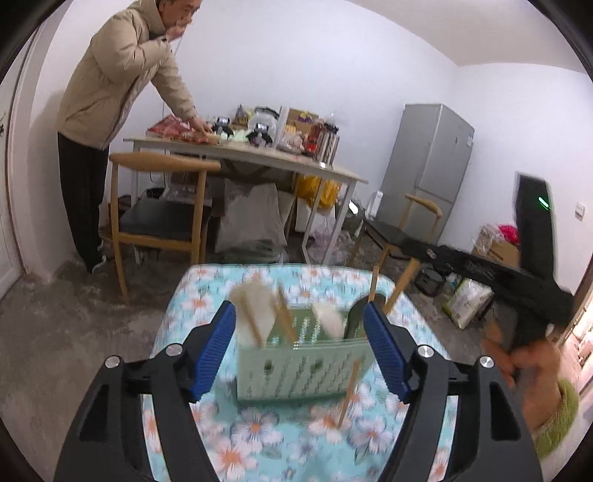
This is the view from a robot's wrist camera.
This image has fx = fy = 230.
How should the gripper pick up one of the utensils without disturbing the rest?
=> Grip it firmly by its exposed handle and lift it slowly straight up.
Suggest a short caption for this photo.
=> Gripper reaching toward a basket of utensils
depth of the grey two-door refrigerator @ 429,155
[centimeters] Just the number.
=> 167
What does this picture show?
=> A black gripper with blue finger pads is held over a flowery table where a green basket holds utensils, while a person in a beige jacket leans on a cluttered table in the background.
